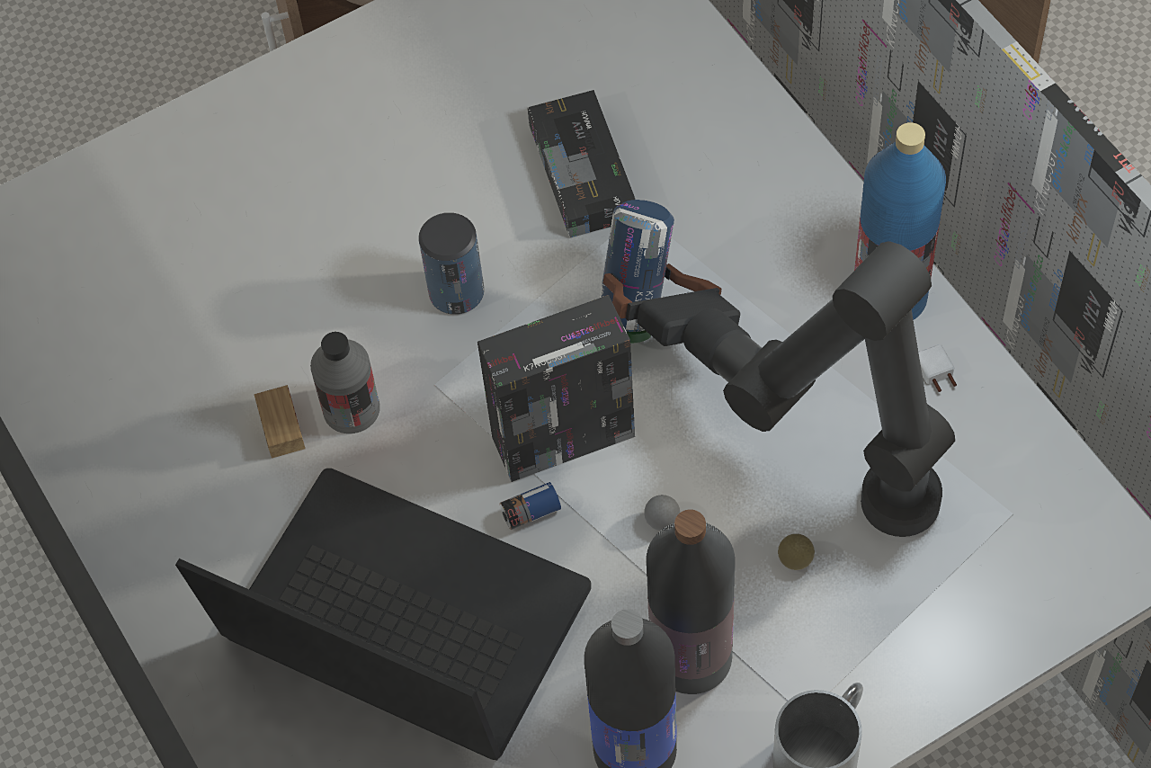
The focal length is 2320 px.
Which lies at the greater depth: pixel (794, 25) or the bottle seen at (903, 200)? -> Pixel (794, 25).
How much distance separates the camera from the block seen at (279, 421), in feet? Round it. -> 9 ft.
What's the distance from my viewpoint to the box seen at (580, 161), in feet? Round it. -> 9 ft.
